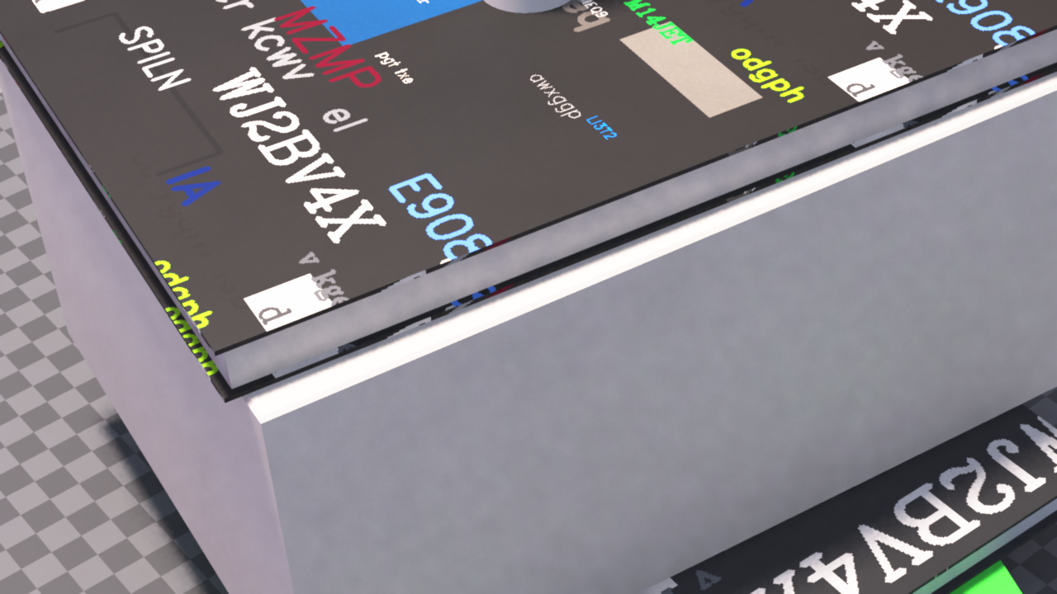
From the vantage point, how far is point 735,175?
35.0 centimetres

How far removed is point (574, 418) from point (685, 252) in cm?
3.8

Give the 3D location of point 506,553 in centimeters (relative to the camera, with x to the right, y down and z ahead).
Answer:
(-0.4, 5.0, 36.6)

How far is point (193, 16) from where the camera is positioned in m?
0.388

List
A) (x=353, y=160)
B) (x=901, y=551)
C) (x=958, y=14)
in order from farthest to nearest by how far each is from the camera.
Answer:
(x=901, y=551)
(x=958, y=14)
(x=353, y=160)

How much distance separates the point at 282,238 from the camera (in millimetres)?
331

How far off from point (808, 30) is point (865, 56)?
0.046ft

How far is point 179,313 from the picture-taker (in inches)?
13.10

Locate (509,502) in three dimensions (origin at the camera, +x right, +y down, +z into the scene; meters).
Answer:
(-0.004, 0.039, 0.358)

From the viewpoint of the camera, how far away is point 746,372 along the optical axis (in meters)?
0.374

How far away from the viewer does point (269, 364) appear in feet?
1.044

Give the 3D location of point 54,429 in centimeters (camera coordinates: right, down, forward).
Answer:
(-12.4, 3.5, 49.2)

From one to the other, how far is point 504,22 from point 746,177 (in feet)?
0.207

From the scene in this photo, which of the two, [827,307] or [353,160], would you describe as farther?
[827,307]

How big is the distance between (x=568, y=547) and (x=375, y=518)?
0.051 m

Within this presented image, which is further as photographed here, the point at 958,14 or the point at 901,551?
the point at 901,551

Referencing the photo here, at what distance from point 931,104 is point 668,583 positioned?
0.375 feet

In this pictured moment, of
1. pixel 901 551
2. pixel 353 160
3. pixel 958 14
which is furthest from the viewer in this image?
pixel 901 551

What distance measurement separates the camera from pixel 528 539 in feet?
1.206

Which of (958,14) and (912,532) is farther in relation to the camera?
(912,532)

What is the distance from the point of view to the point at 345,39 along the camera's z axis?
0.379 m

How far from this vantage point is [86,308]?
0.431 m

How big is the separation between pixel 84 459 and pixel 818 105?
226mm
